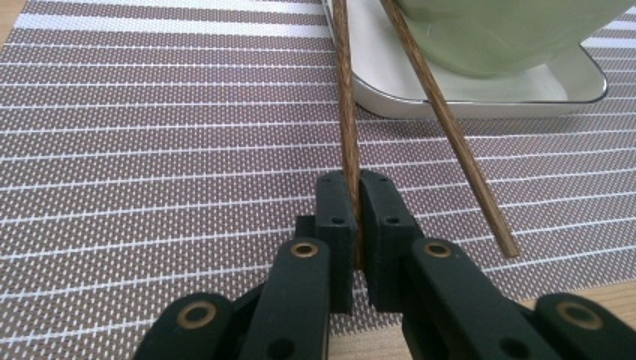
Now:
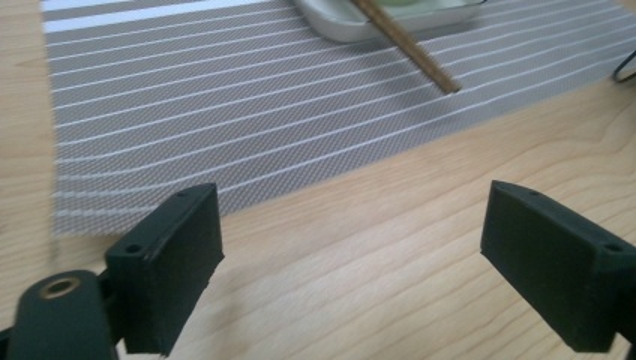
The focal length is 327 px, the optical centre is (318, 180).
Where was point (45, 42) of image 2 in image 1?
[9, 40]
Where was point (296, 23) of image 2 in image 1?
[329, 74]
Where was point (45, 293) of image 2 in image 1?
on the gripper
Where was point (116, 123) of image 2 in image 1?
[35, 175]
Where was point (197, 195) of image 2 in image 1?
on the gripper
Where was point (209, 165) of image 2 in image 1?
[127, 274]
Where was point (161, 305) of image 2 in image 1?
on the gripper
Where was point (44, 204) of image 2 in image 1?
out of view
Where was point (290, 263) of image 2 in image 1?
out of view
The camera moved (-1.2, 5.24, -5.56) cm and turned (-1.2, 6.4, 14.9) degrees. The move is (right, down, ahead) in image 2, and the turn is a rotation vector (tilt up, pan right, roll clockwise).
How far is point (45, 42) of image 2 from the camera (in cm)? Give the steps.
Same point in image 1: (9, 40)
Lens distortion: small
Without the rotation = (9, 40) rotated by (1.2, -6.4, -14.9) degrees = (-103, 114)
Shift in x = -103 − 45 = -148 px
Pixels from centre = -103 − 318 = -421 px
Depth = (focal length × move right − pixels from centre × move ahead) / shift = (327 × (-1.2) − (-421) × (-5.56)) / (-148) = (-392.4 − 2340.76) / (-148) = -2733.16 / (-148) = 18.5 cm
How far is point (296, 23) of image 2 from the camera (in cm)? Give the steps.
Same point in image 1: (329, 74)
Lens distortion: small
Without the rotation = (329, 74) rotated by (1.2, -6.4, -14.9) degrees = (264, 71)
Shift in y = 71 − 23 = 48 px
Pixels from centre = 71 − 180 = -109 px
Depth = (focal length × move down − pixels from centre × move ahead) / shift = (327 × 5.24 − (-109) × (-5.56)) / 48 = (1713.48 − 606.04) / 48 = 1107.44 / 48 = 23.1 cm
